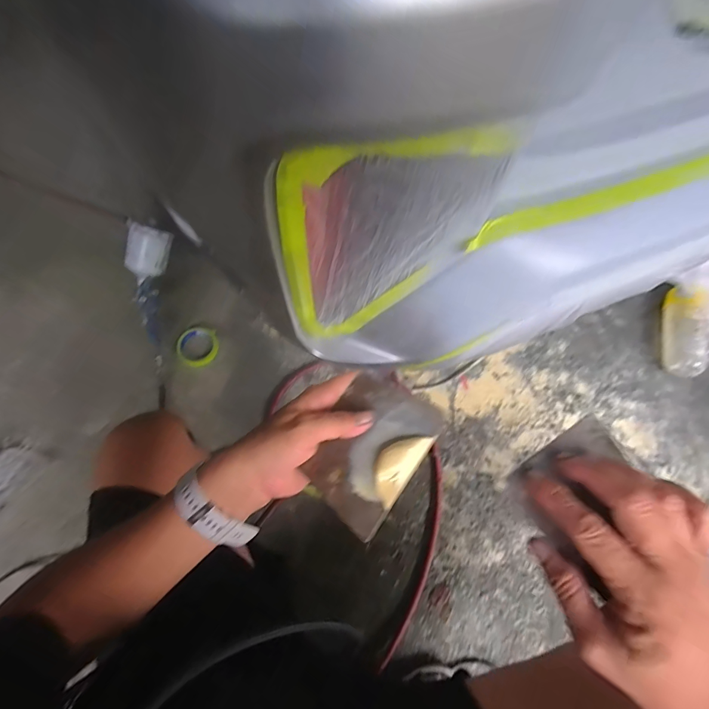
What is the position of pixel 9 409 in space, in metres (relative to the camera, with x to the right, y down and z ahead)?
(-0.784, 0.124, 0.846)

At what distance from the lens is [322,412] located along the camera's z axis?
1.045 feet

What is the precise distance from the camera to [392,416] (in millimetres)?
329

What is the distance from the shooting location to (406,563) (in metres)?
0.736

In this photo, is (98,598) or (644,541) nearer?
(644,541)

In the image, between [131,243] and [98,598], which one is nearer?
[98,598]

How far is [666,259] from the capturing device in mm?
337

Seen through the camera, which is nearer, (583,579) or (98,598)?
(583,579)

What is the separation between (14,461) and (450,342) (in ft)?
3.119

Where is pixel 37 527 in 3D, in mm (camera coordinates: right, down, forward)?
(-650, 356, 765)

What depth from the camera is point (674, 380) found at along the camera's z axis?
0.922 m

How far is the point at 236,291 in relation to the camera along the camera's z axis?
0.903 m

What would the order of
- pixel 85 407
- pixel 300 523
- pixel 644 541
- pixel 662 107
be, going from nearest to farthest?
pixel 644 541 → pixel 662 107 → pixel 300 523 → pixel 85 407

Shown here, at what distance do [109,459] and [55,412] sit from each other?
0.475 m

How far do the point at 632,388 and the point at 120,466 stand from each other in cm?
107.5

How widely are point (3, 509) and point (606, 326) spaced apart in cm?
143.6

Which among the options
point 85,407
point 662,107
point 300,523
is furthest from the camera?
point 85,407

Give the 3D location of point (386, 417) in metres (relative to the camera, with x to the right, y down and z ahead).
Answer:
(0.028, 0.056, 0.329)

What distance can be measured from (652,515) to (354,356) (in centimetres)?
25.2

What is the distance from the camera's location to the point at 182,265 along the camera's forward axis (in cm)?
92.9

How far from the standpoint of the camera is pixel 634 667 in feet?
0.695

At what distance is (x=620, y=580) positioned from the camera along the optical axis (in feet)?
0.713

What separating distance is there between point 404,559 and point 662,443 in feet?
2.122
